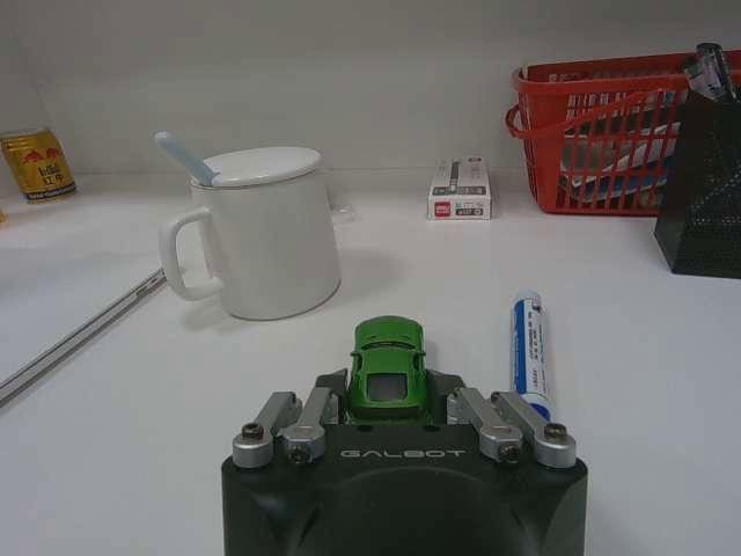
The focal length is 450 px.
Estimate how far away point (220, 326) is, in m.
0.30
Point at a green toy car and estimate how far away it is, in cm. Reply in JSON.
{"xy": [388, 367], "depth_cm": 18.7}
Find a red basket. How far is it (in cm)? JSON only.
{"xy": [615, 134], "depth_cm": 35.5}
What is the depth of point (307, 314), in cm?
30.2
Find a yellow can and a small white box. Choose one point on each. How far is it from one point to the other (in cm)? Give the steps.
Yellow can: pixel (36, 163), depth: about 58.0 cm
Small white box: pixel (461, 192), depth: about 42.3 cm
Difference across the image: about 52.1 cm
Depth difference = 58.0 - 42.3 = 15.7 cm
Distance = sqrt(difference across the image^2 + depth difference^2) = sqrt(52.1^2 + 15.7^2) = 54.4 cm
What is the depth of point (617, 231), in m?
0.37
